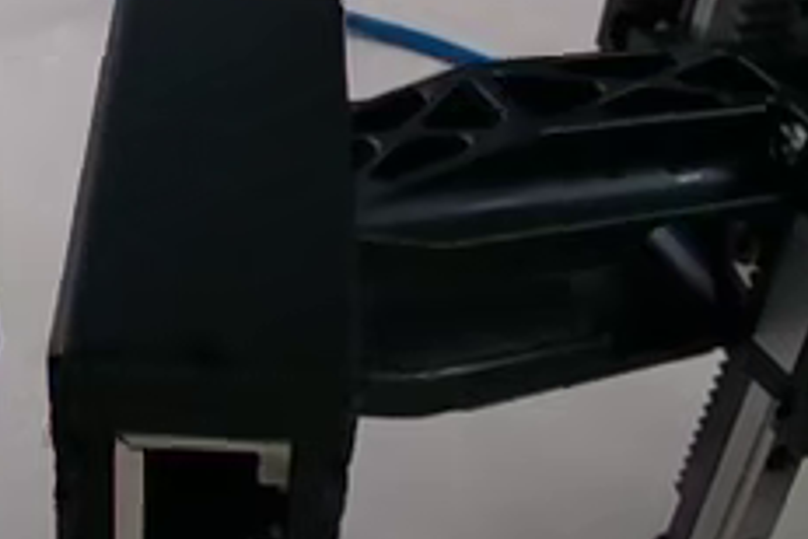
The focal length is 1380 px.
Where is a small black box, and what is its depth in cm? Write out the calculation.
Pixel: (204, 330)
Edges: (54, 399), (351, 399)
Size in the image = 351 - 54 = 297 px
True size ≈ 2.0 cm
Distance from the camera = focal length * true size / size in the image = 1380 * 2.0 / 297 = 9.3 cm
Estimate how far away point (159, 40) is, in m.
0.121
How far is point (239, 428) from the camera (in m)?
0.093
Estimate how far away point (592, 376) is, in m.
0.145
